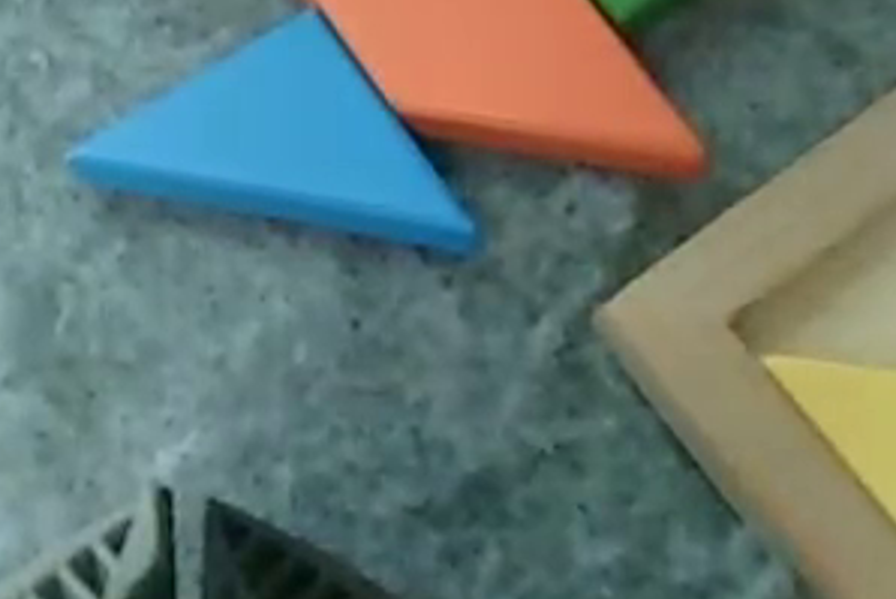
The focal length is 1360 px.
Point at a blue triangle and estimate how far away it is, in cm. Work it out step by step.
Position in the image: (281, 142)
Opposite edges: (270, 217), (307, 13)
Size in pixels = √((307 − 270)² + (217 − 13)²) = 207 px
Real size ≈ 2.2 cm
Distance from the camera = focal length × real size ÷ size in pixels = 1360 × 2.2 ÷ 207 = 14.5 cm
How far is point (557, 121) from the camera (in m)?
0.14
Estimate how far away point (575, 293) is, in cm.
14.2
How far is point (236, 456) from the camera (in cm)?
14.0
